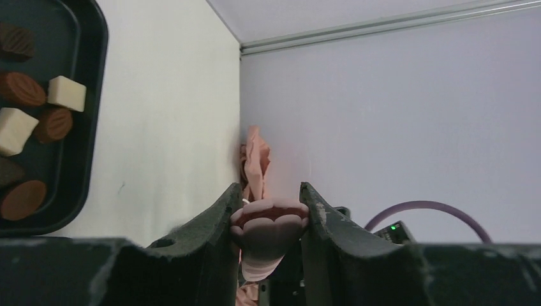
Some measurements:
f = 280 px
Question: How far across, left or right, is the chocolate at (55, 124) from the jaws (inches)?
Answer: From here, 7.8 inches to the left.

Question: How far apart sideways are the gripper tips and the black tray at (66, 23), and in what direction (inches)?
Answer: 8.3 inches to the left or so.

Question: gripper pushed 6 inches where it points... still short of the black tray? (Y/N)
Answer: Y

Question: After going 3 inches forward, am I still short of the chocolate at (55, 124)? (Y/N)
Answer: Y

